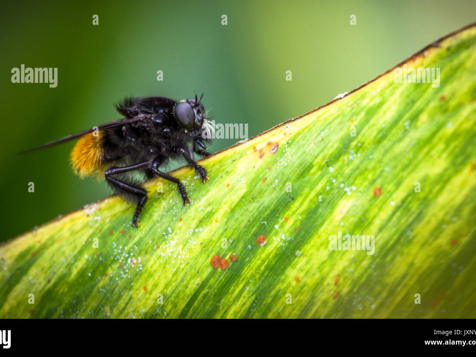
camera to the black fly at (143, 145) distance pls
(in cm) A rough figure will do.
5 centimeters, roughly.
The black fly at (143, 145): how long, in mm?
22 millimeters or so.
